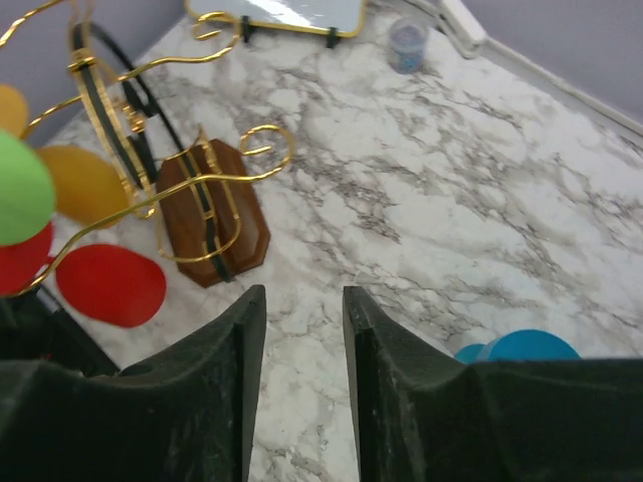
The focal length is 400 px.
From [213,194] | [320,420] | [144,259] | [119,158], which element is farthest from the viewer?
[213,194]

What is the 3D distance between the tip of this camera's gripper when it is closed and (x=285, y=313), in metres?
0.39

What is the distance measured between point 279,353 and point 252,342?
41.8 cm

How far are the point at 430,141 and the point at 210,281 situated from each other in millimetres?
377

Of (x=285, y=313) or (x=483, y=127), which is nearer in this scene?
(x=285, y=313)

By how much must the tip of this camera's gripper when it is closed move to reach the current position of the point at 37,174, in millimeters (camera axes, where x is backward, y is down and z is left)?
(-66, -56, 151)

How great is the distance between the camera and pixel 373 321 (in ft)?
0.34

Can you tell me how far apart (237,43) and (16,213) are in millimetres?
549

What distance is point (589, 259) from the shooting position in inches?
20.29

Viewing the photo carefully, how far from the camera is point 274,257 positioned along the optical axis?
21.85 inches

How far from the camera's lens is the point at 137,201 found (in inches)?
12.50

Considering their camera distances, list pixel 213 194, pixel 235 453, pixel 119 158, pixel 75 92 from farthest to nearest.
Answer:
pixel 75 92
pixel 213 194
pixel 119 158
pixel 235 453

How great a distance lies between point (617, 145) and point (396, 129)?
0.31m

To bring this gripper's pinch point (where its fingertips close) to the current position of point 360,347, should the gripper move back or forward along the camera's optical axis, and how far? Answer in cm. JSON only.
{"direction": "back", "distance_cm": 4.8}

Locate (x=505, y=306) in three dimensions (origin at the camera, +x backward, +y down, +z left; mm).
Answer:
(-508, 83, -236)

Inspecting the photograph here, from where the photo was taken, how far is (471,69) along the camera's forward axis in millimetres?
613

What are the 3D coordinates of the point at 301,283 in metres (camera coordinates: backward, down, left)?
(-0.541, 0.056, 0.029)

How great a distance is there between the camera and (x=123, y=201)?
46.3cm

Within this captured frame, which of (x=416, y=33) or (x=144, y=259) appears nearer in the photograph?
(x=144, y=259)

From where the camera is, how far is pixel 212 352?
3.31 inches

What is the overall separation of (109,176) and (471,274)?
1.508 ft

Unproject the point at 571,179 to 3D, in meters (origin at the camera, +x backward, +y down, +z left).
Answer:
(-0.549, -0.089, -0.347)

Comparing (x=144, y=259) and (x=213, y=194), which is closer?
(x=144, y=259)

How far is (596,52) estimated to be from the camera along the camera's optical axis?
541mm

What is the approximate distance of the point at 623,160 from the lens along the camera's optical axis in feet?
1.80

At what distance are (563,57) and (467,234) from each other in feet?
1.01

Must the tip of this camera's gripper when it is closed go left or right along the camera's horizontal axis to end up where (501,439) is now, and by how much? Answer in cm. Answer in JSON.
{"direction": "right", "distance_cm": 2.2}
